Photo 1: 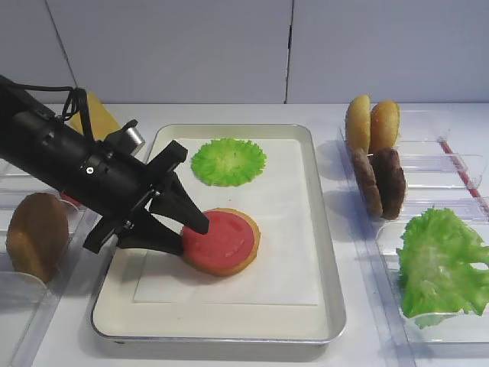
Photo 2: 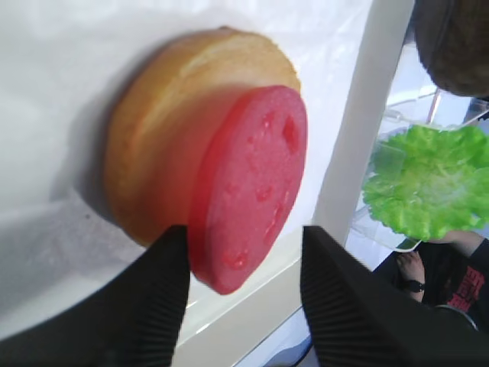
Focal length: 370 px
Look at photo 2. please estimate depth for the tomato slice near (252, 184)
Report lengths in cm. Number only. 13.0
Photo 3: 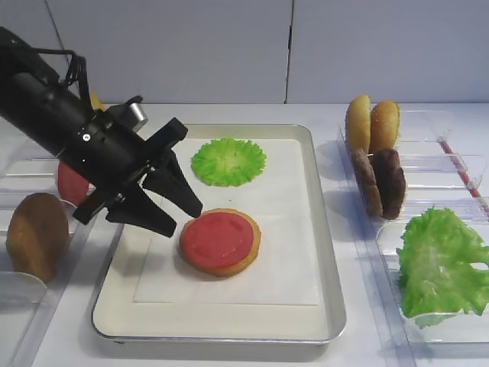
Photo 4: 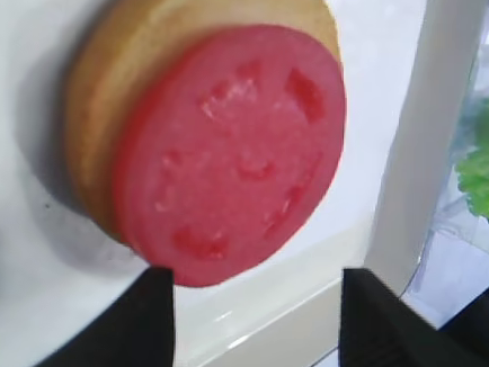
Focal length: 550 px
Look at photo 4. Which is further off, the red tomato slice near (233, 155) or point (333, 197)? point (333, 197)
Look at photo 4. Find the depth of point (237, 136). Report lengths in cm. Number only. 15.7
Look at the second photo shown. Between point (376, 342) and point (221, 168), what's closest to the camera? point (376, 342)
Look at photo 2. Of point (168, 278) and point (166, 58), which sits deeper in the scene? point (166, 58)
